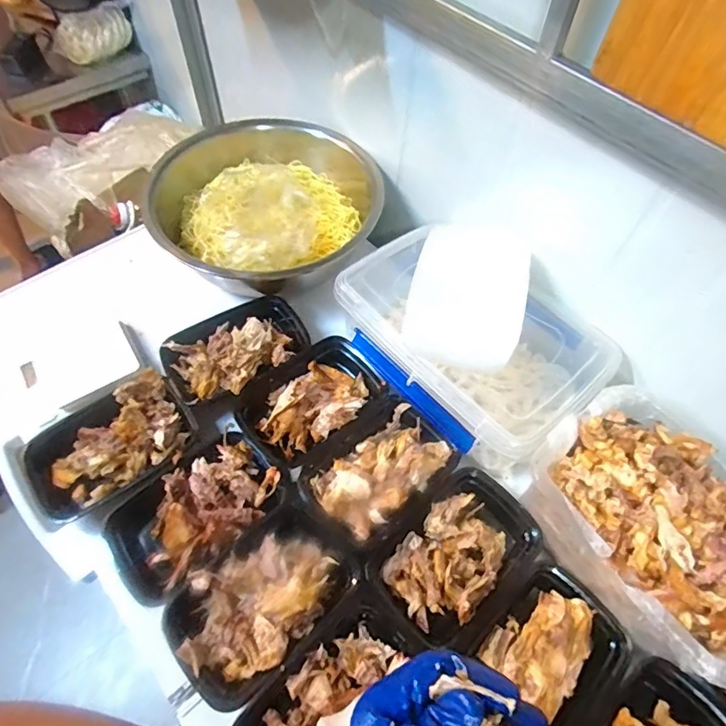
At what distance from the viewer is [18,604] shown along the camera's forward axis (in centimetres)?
147.4

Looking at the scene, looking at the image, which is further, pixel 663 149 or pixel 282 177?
pixel 282 177

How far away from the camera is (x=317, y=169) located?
39.62 inches

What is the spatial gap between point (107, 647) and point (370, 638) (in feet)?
4.019

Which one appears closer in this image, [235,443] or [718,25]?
[718,25]

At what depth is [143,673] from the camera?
4.498ft

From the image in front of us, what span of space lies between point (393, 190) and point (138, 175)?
25.85 inches

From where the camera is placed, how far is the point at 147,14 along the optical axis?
62.68 inches

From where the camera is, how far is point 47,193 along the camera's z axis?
118.0 centimetres

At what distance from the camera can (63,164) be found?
3.904 feet

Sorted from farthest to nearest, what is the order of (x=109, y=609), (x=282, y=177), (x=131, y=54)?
(x=131, y=54) → (x=109, y=609) → (x=282, y=177)

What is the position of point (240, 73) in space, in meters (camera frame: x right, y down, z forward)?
(-0.309, -0.734, 1.225)

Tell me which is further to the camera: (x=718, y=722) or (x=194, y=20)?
(x=194, y=20)

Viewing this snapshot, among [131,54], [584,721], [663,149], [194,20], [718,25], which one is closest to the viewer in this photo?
[718,25]

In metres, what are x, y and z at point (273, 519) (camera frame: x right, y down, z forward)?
(-0.118, 0.205, 0.639)

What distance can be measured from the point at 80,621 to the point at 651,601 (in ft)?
5.143

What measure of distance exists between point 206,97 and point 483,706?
4.740 feet

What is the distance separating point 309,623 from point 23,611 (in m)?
1.396

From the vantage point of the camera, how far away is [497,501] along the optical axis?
2.110 feet

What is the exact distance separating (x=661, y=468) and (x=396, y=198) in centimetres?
62.8

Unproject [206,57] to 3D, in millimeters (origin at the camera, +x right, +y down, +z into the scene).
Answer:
(-396, -771, 1222)

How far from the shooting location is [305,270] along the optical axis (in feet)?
2.596

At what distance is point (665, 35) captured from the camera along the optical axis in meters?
0.436
